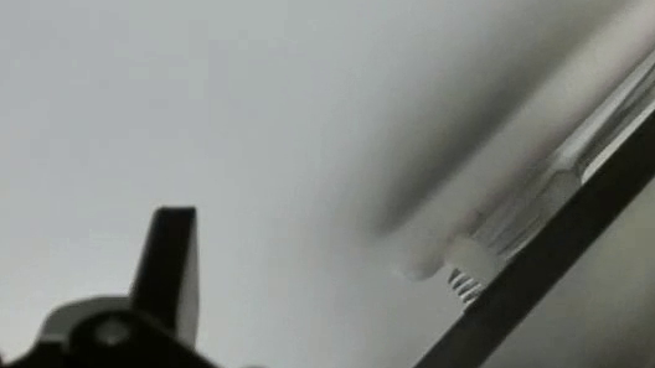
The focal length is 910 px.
What distance separates the spot at 380,165 from the camera? Answer: The depth is 358 millimetres.
What distance separates the spot at 444,352 from the camera? Answer: The depth is 324 millimetres.
What distance separates the spot at 310,335 from the camera? Answer: The depth is 364 millimetres.
What distance separates the spot at 150,112 from the camera? Answer: The depth is 301 millimetres.
What distance separates the spot at 530,150 from the camera? Answer: The depth is 398 millimetres.
What distance separates the spot at 316,257 from the camera? Answer: The depth is 354 millimetres.
Checking: how far is the spot at 614,213 from my camera right now? Answer: Approximately 351 millimetres.
Measure how far the spot at 444,352 and the spot at 150,112 are from each other. Answer: 132 millimetres or so.
